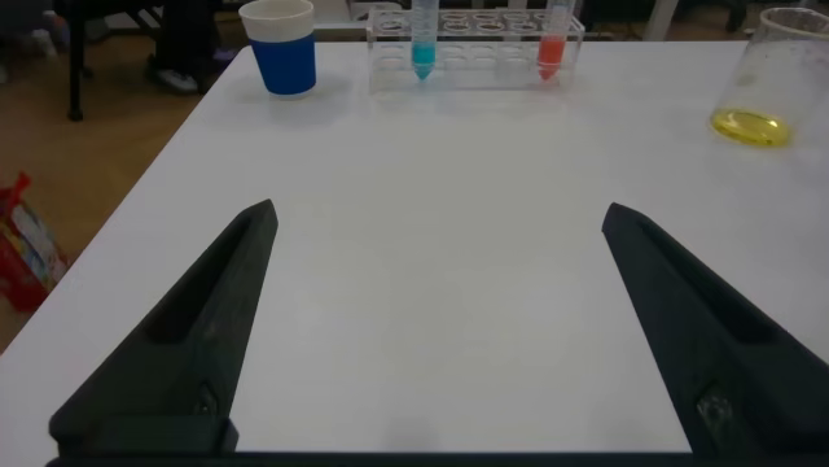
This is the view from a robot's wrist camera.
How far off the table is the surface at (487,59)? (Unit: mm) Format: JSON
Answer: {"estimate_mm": 18}
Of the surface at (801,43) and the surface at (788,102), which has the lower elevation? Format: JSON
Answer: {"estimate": "surface at (788,102)"}
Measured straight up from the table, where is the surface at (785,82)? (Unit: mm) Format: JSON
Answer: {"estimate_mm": 65}
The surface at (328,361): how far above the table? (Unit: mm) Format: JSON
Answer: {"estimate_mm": 0}
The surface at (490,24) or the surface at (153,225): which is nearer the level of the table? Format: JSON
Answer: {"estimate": "surface at (153,225)"}
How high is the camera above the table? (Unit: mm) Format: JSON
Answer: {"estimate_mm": 225}
